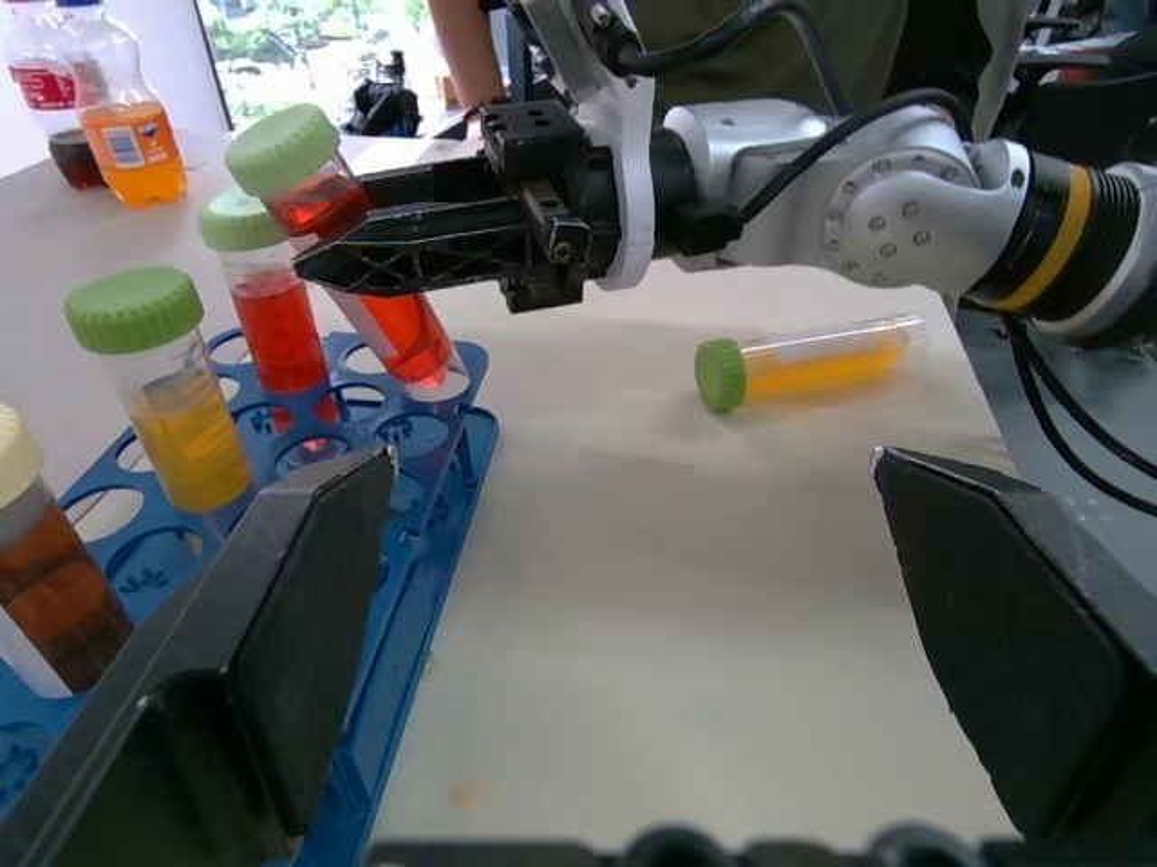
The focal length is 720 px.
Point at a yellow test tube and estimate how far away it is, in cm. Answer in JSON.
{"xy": [845, 356], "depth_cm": 36.8}
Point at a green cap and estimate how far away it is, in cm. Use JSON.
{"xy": [131, 311], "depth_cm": 19.9}
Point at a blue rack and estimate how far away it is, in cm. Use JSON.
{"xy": [443, 441], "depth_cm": 28.0}
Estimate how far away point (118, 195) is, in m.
0.636
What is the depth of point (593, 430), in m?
0.354
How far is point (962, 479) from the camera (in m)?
0.082
